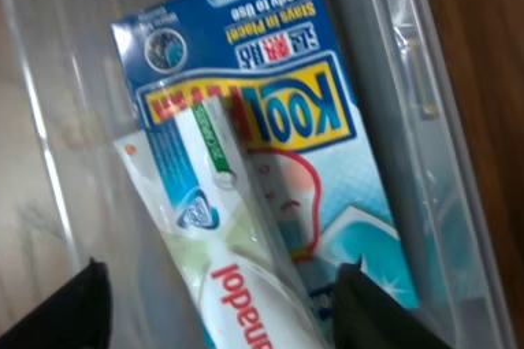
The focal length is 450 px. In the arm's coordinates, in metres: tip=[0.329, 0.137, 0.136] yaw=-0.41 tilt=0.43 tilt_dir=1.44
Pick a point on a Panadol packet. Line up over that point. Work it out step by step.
Panadol packet: at (181, 158)
Where the gripper would land: (249, 219)
Offset right in the picture: about -0.029 m
Offset up in the picture: about 0.024 m
Picture right, in the arm's axes = (cos(yaw), sin(yaw)) = (cos(-0.41), sin(-0.41)) = (0.917, -0.399)
Picture up, in the arm's axes = (-sin(yaw), cos(yaw)) = (0.399, 0.917)
Move = offset right * picture right + offset up * picture up = -0.029 * (0.917, -0.399) + 0.024 * (0.399, 0.917) = (-0.017, 0.034) m
New position = tip + move = (0.329, 0.137) + (-0.017, 0.034) = (0.312, 0.171) m
Length of the move = sqrt((-0.017)^2 + 0.034^2) = 0.038 m
Lined up already (within 0.02 m)? 0.038 >= 0.02, so no
